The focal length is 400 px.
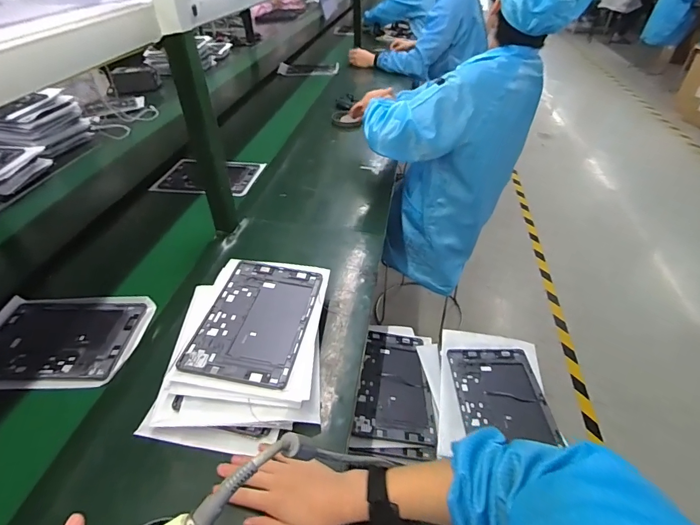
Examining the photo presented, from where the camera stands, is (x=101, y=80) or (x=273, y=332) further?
(x=101, y=80)

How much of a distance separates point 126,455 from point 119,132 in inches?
48.32

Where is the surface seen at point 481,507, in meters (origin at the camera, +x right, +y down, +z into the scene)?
(0.134, 0.250, 0.408)

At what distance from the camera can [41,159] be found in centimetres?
111.5

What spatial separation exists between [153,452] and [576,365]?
1.449 metres

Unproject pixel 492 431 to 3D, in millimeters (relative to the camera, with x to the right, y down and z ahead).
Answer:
(169, 201, 476)

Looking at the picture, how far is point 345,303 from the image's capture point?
2.584 ft

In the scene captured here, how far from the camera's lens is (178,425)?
553 millimetres

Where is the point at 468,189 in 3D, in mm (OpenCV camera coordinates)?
(331, -203, 1112)

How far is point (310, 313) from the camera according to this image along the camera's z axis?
2.242ft

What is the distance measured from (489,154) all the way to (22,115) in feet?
4.403

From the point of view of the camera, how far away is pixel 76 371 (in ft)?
2.112

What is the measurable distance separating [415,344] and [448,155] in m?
0.523

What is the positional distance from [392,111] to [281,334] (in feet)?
2.046

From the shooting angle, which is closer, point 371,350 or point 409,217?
point 371,350

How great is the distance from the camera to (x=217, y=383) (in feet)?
1.882

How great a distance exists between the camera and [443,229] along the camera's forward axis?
3.987 ft

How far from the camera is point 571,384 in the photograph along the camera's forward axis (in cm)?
139.6

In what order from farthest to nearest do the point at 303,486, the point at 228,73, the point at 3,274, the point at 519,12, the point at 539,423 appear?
1. the point at 228,73
2. the point at 3,274
3. the point at 519,12
4. the point at 539,423
5. the point at 303,486

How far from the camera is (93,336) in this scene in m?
0.693

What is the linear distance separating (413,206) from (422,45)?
1044mm

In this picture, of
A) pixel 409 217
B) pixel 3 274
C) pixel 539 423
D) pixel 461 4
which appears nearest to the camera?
pixel 539 423

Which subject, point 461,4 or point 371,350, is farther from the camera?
point 461,4
